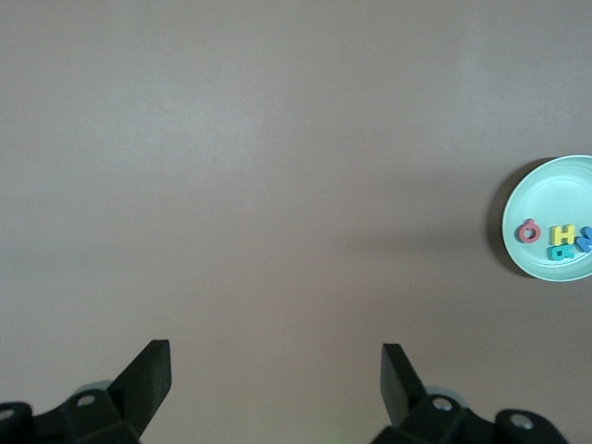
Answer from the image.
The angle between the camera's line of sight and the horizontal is 79°.
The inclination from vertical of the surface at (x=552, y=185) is 86°.
